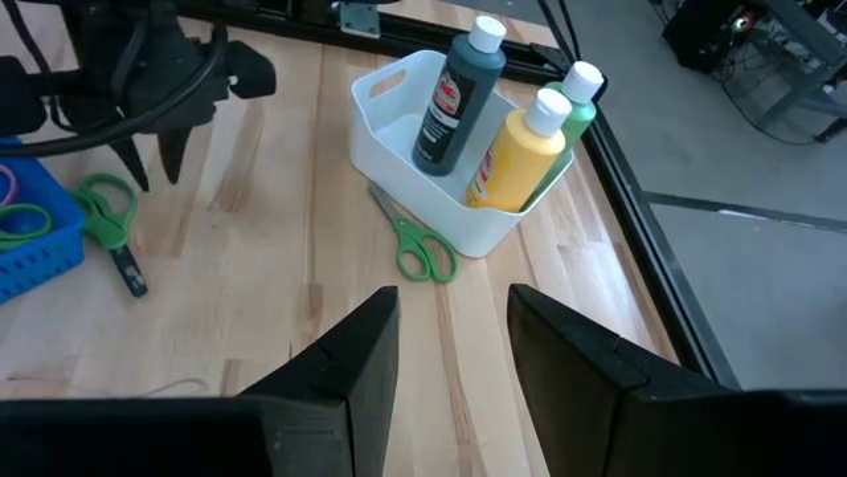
lateral correction for the white tub near column 396, row 133	left
the bottles near column 515, row 150 offset from gripper (L/R)	58 millimetres right
the bottles near column 515, row 150 depth along approach from the jaw tips	221 millimetres
in-hand camera vertical offset from the gripper axis to the bottles near column 515, row 150	5 millimetres up
fingers to the white tub near column 396, row 133 forward along the gripper's axis	395 millimetres
